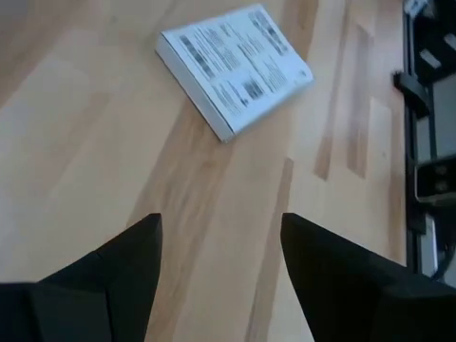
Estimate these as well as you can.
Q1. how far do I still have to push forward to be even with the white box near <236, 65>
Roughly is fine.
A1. 14 centimetres.

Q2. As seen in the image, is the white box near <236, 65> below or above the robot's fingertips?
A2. Above.

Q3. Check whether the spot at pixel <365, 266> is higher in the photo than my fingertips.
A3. No.

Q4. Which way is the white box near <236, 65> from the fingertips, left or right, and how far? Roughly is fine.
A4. Right by 2 centimetres.

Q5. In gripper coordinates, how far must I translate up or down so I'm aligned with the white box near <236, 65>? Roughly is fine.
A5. Up by 5 centimetres.

